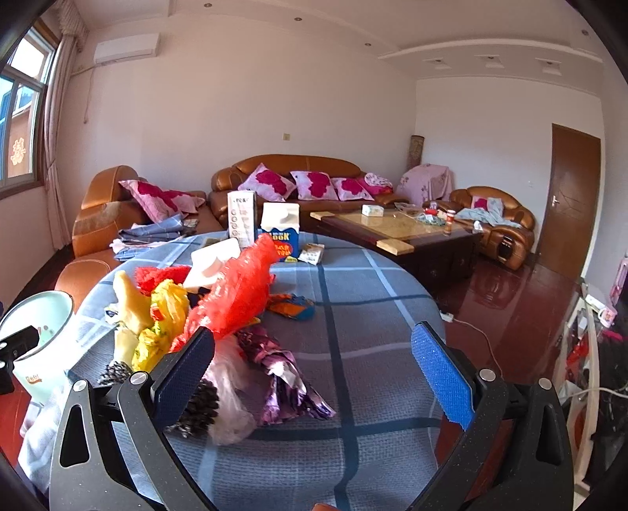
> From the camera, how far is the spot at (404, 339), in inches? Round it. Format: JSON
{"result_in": 10}
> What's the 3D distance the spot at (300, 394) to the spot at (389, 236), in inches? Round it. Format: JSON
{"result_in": 47}
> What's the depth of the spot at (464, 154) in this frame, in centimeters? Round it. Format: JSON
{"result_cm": 306}
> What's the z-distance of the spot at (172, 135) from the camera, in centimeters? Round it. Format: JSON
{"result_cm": 209}
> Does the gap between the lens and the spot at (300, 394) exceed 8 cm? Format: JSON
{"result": true}
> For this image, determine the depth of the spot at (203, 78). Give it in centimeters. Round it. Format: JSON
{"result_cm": 198}
